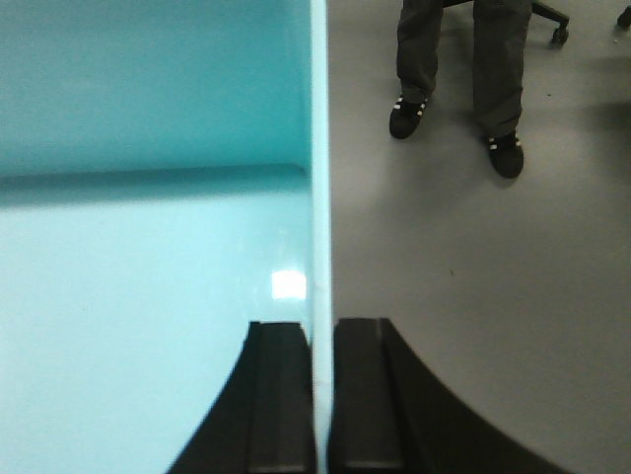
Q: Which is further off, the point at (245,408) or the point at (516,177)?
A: Of the point at (245,408) and the point at (516,177), the one sitting further away is the point at (516,177).
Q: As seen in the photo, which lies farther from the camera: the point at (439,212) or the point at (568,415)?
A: Of the pair the point at (439,212) and the point at (568,415), the one farther out is the point at (439,212).
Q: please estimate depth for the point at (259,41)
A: The point at (259,41) appears at a camera distance of 0.219 meters.
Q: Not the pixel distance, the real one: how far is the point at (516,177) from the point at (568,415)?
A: The distance from the point at (516,177) to the point at (568,415) is 0.700 meters.
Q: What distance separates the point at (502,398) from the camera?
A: The distance between the camera and the point at (502,398) comes out to 1.164 meters.
